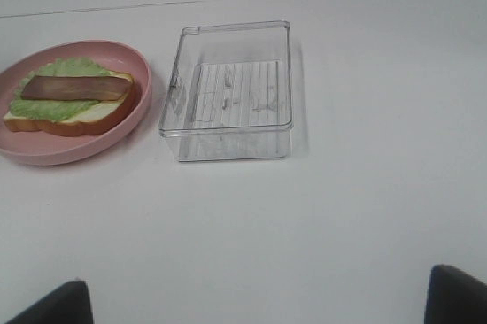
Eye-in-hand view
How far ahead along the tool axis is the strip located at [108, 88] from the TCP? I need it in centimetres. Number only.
41.9

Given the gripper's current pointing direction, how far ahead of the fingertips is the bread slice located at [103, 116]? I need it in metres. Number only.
0.386

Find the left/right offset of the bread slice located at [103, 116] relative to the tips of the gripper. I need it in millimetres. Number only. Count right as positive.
-155

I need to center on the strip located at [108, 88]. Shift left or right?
left

